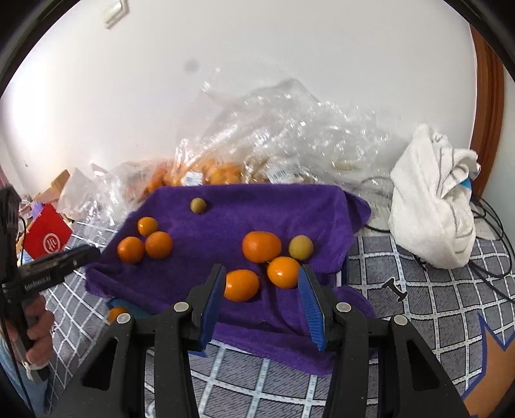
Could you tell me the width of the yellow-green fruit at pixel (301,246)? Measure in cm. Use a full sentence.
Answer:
To fit around the yellow-green fruit at pixel (301,246), the fingers should spread 2.6 cm.
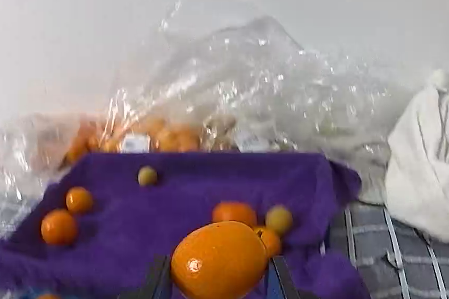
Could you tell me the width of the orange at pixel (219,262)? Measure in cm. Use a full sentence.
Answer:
To fit around the orange at pixel (219,262), the fingers should spread 3.4 cm.
